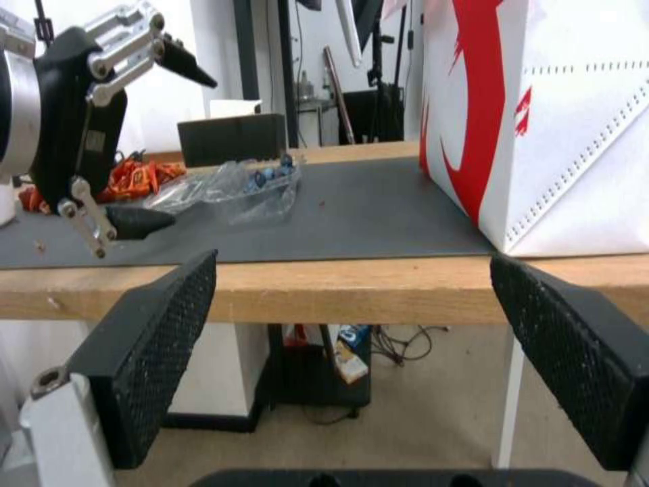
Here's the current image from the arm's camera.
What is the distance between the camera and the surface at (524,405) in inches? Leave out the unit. 46.9
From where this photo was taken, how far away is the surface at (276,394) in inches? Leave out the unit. 48.0
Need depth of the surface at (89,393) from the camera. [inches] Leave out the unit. 2.6
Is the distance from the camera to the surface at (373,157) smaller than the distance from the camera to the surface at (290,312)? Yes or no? No
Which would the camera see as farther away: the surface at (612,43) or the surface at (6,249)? surface at (6,249)
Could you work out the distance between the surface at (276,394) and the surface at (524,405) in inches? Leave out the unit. 35.7
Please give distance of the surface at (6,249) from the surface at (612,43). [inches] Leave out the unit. 21.8
